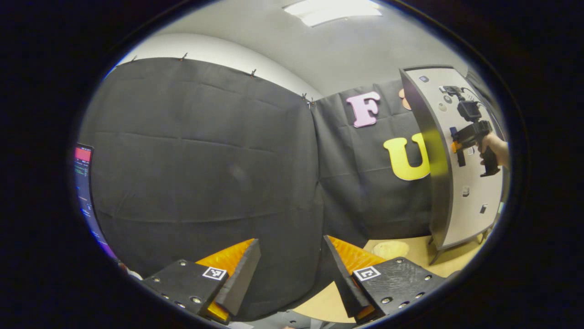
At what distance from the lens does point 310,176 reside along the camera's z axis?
709 mm

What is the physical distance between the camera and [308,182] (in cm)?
70.7

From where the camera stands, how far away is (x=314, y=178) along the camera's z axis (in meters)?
0.711
